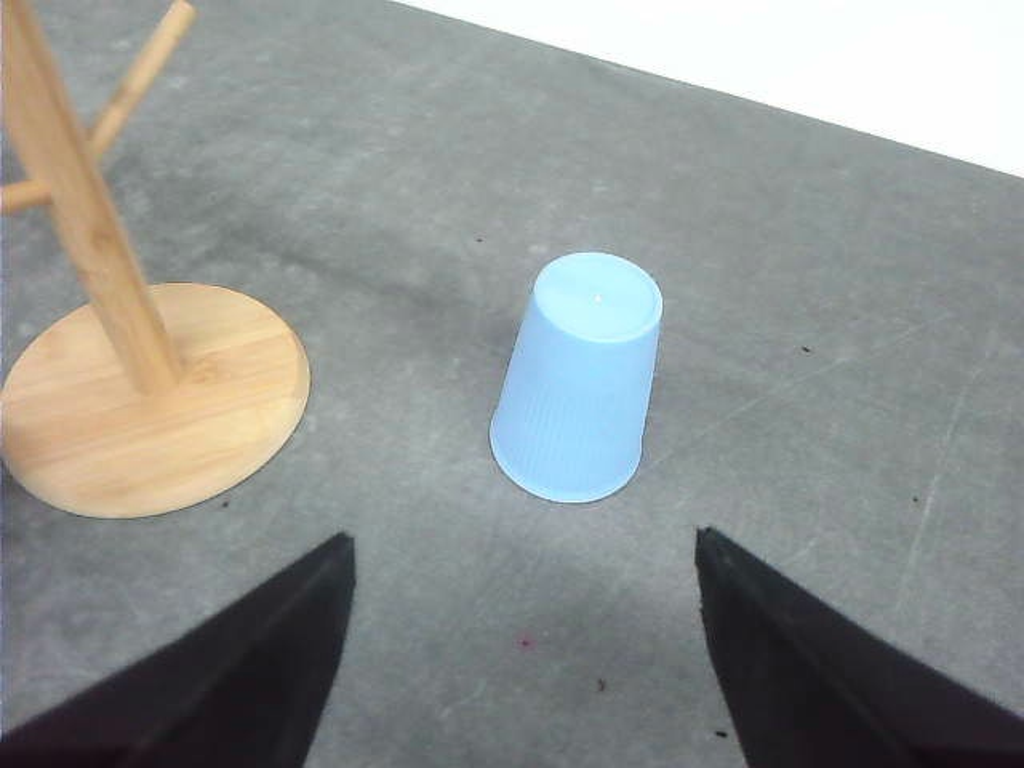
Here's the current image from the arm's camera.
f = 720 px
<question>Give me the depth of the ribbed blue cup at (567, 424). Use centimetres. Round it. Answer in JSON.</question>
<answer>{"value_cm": 34}</answer>
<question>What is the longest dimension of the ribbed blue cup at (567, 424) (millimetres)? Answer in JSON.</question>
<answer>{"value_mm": 125}</answer>
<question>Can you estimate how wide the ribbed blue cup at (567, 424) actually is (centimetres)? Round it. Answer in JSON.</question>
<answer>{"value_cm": 7}</answer>
